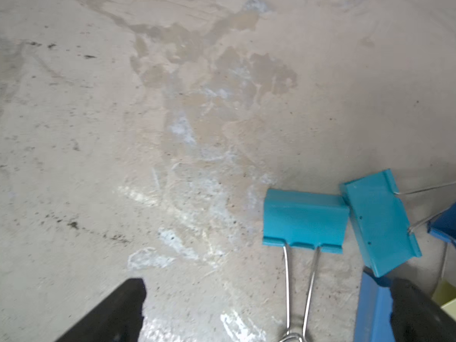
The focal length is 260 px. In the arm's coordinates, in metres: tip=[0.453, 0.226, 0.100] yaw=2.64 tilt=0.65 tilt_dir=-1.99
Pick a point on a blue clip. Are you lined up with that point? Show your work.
Blue clip: pixel (305, 219)
Spot straight below the gripper: (275, 255)
Error right in the picture ≈ 0.019 m
Error up in the picture ≈ 0.023 m
Picture right, in the arm's axes = (cos(yaw), sin(yaw)) = (cos(2.64), sin(2.64)) = (-0.877, 0.481)
Picture up, in the arm's axes = (-sin(yaw), cos(yaw)) = (-0.481, -0.877)
Move = error right × picture right + error up × picture up = 0.019 × (-0.877, 0.481) + 0.023 × (-0.481, -0.877) = (-0.028, -0.011) m
Target = tip + move = (0.453, 0.226) + (-0.028, -0.011) = (0.425, 0.215) m
Length of the move = √((-0.028)² + (-0.011)²) = 0.030 m
Lined up (within 0.02 m)? 0.030 ≥ 0.02, so no
